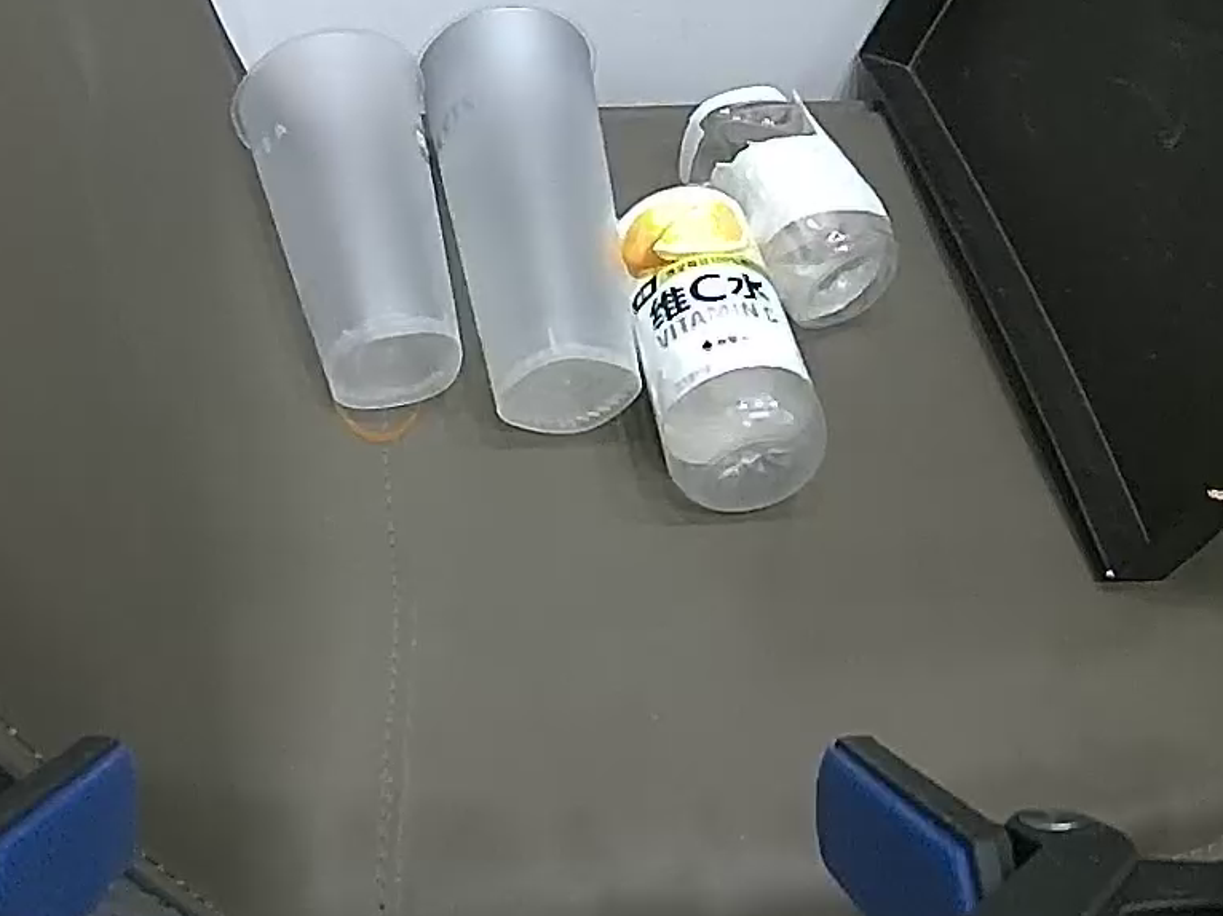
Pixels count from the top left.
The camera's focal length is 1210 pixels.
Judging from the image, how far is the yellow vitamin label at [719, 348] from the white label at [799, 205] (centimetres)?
The distance is about 9.5 centimetres.
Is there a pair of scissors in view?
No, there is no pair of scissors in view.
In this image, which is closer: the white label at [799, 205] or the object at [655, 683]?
The object at [655, 683], by the look of it.
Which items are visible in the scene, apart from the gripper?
Two translucent cups, two clear plastic bottles, an orange band-like loop and a black angular object
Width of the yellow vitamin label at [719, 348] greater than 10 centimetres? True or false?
False
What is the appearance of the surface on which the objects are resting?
The objects are resting on a plain, dark greyish-brown surface.
